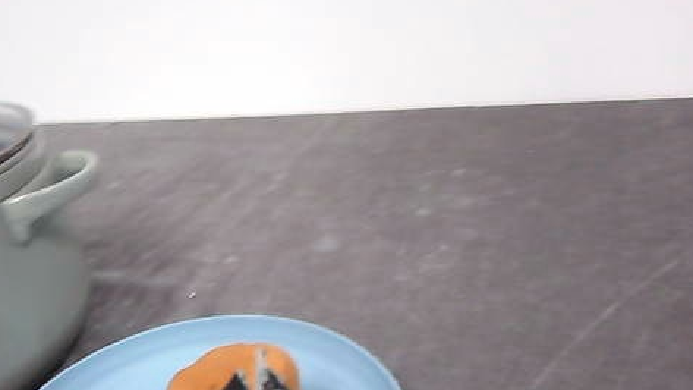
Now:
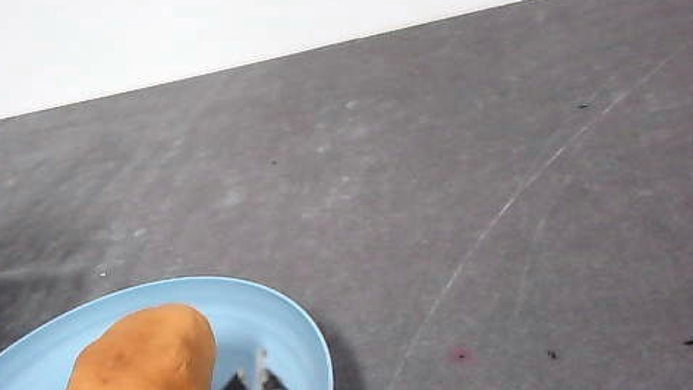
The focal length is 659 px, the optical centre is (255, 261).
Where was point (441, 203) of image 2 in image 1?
[541, 292]
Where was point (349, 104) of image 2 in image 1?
[456, 172]
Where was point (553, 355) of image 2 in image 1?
out of view
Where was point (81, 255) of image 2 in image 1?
[173, 271]
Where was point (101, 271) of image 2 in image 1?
[191, 292]
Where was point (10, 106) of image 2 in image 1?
[123, 111]
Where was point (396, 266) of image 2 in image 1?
[486, 348]
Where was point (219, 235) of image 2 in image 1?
[309, 278]
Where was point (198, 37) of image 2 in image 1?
[314, 78]
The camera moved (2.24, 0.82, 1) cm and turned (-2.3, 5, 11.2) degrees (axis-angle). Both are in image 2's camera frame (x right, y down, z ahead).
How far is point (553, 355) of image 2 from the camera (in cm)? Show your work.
Same point in image 1: out of view, so can't triangulate
Depth ≈ 28.5 cm
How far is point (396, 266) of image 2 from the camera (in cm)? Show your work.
Same point in image 1: (486, 348)
Lens distortion: small
Corrected for the turn = (486, 348) rotated by (2.3, -5, -11.2) degrees = (432, 280)
Parallax in x = 432 - 396 = 36 px
Pixels from centre = 432 - 255 = 177 px
Depth = (focal length × move right - pixels from centre × move ahead) / parallax = (659 × 2.24 - 177 × 1) / 36 = (1476.16 - 177) / 36 = 1299.16 / 36 = 36.1 cm
